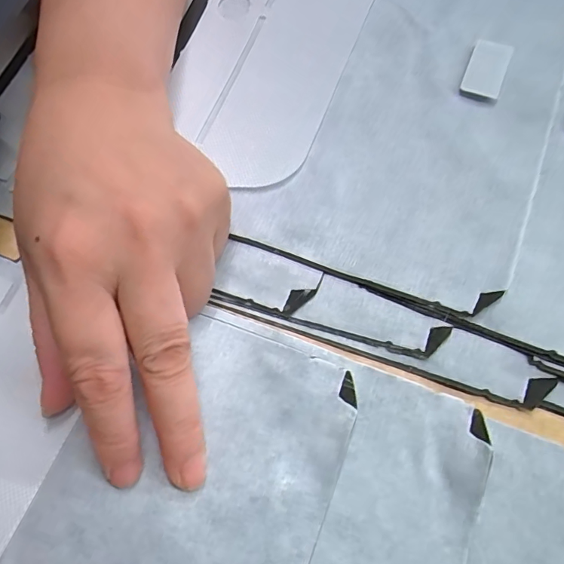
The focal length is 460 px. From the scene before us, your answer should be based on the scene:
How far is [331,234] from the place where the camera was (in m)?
0.210

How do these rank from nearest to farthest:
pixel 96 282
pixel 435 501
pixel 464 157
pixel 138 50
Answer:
pixel 96 282 → pixel 435 501 → pixel 138 50 → pixel 464 157

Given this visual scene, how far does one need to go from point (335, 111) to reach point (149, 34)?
9.3cm

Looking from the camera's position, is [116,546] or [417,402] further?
[417,402]

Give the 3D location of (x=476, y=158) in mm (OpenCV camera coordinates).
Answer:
(92, -58, 219)

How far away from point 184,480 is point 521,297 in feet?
0.510

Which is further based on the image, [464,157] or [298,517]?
[464,157]

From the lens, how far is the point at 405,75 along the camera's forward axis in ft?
0.773

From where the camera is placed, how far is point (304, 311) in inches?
7.99

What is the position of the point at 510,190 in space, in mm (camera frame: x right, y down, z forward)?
(105, -42, 212)

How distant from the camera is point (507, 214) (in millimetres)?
208

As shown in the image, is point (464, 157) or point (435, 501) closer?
point (435, 501)

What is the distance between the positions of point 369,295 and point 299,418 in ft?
0.200

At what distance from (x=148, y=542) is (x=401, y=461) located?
9.9 cm

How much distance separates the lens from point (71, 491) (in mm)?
174

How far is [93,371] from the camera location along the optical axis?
15.3cm

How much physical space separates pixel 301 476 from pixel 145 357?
75 mm

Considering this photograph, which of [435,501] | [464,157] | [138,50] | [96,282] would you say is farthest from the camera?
[464,157]

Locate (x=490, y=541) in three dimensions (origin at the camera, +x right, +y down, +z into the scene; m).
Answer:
(0.076, 0.095, 0.169)

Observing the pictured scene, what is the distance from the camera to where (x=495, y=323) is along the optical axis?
0.195 meters

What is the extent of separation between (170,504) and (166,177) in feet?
0.396

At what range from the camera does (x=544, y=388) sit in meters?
0.188

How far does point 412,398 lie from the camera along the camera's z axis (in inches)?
7.41
